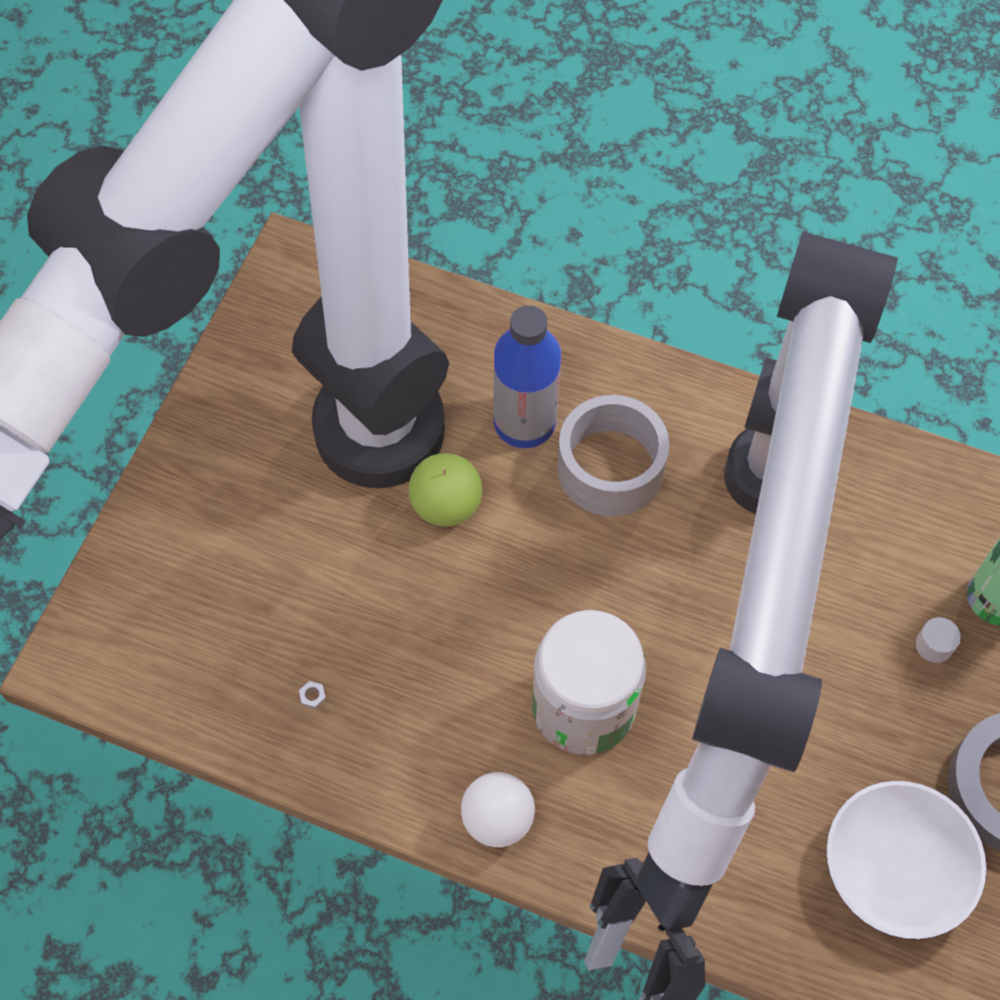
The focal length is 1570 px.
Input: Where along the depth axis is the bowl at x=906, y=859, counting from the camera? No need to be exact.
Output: 4 feet
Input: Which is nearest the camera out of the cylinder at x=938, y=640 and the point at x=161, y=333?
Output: the cylinder at x=938, y=640
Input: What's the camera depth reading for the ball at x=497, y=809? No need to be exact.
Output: 4 feet
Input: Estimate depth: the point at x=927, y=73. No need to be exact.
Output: 9 feet
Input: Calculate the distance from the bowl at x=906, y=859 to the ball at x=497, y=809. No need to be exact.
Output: 1 foot
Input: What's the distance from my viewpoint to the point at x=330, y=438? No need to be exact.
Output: 4 feet
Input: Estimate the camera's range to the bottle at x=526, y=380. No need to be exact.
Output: 4 feet
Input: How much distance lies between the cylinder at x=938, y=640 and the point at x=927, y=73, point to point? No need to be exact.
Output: 6 feet
